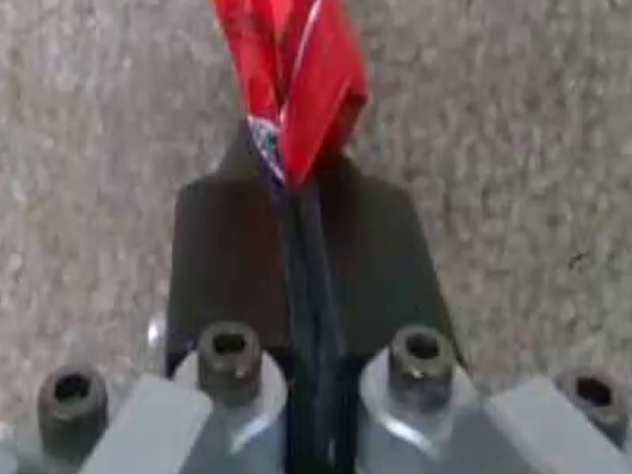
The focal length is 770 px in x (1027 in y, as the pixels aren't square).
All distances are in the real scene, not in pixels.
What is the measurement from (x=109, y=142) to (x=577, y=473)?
0.080m

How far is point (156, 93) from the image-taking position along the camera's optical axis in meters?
0.124

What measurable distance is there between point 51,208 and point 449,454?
0.230ft

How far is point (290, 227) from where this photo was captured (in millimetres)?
116

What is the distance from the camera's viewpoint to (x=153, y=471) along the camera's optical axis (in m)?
0.074

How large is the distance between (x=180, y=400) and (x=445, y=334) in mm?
36

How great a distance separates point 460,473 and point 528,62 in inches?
2.33

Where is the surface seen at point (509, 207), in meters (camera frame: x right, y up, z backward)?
(0.030, 0.004, -0.126)

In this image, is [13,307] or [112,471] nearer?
[112,471]

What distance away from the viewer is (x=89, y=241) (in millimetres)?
122

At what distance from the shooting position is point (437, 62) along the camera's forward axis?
0.127 meters

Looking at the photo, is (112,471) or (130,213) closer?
(112,471)

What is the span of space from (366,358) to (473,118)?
4.2 centimetres

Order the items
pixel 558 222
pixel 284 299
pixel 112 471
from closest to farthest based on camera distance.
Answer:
pixel 112 471
pixel 284 299
pixel 558 222

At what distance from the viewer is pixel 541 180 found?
0.126 metres

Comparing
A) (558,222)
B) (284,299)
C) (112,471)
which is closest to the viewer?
(112,471)

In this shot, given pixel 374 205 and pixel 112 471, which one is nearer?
pixel 112 471

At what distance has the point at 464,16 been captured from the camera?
0.128m

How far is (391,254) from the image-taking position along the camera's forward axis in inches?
4.29

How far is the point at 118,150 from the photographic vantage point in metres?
0.123

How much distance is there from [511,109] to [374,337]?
0.143ft

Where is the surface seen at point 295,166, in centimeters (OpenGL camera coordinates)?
(-0.3, 0.8, -11.6)

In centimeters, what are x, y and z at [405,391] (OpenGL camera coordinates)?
(1.0, -1.3, -9.3)
